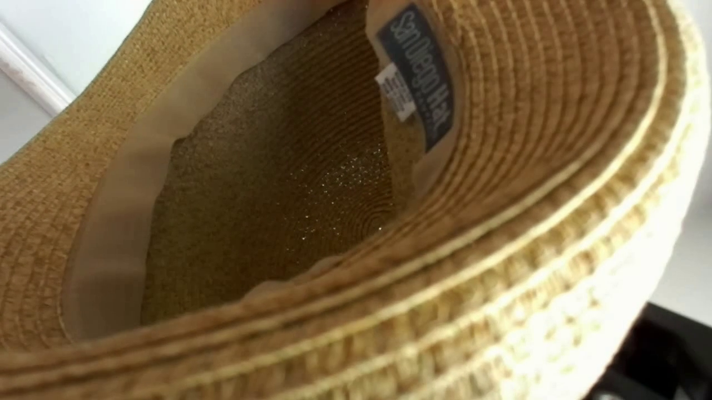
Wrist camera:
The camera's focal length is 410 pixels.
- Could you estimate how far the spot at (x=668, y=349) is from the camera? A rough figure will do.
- 0.09 m
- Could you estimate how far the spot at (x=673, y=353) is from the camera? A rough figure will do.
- 0.09 m
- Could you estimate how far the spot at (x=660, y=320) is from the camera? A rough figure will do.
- 0.10 m
